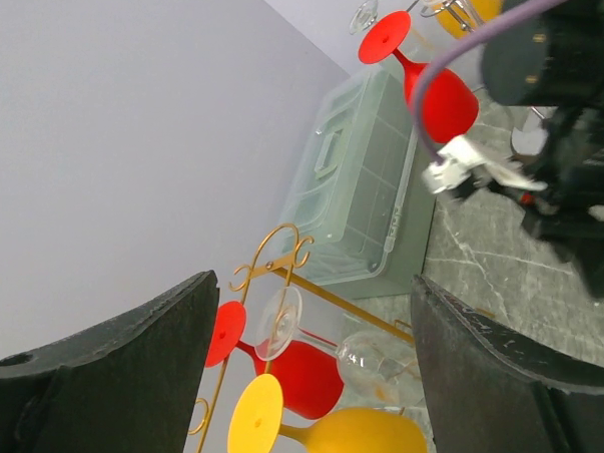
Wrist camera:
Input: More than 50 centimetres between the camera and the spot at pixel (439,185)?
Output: No.
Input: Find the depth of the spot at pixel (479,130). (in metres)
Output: 0.81
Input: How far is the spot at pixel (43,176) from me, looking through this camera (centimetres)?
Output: 66
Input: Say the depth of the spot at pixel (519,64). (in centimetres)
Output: 25
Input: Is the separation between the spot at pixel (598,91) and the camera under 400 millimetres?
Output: Yes.
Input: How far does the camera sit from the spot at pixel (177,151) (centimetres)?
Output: 77
